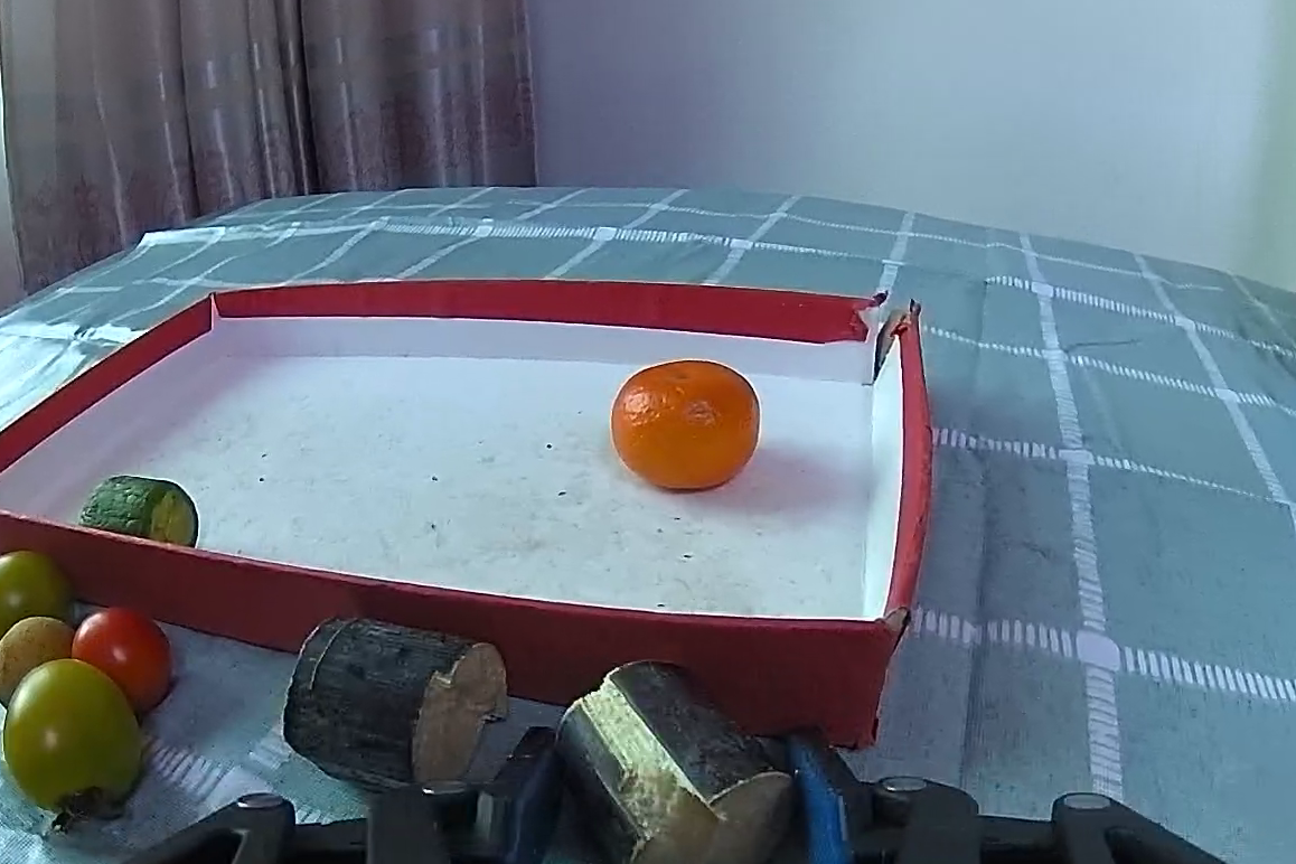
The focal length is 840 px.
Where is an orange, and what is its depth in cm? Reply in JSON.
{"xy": [684, 420], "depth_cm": 25.0}
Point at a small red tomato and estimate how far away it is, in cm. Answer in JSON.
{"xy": [119, 642], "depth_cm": 17.4}
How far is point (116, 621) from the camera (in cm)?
17.7
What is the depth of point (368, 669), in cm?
15.5
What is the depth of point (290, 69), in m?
0.949
